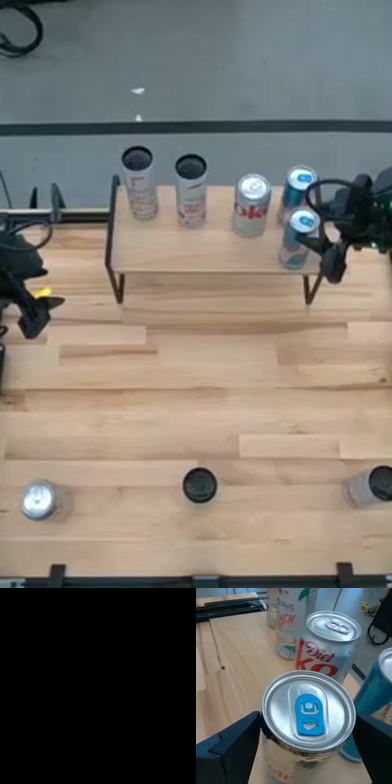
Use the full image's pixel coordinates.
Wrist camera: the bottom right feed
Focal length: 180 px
**Question:** How far left or right should I steer the arm to line up with the Diet Coke can @ (327, 644)?
**Answer:** My estimate is 0.023 m to the right.

**Question:** Estimate the straight-line distance from the gripper tips to the blue-tabbed can @ (308, 730).
**Answer:** Close to 0.024 m.

**Question:** The Diet Coke can @ (327, 644) — how far ahead of the fingertips along the approach axis?
**Answer:** Something like 0.071 m.

**Question:** Does the hand have to go higher or lower in its camera image to point at the Diet Coke can @ (327, 644)?
**Answer:** That's a move up.

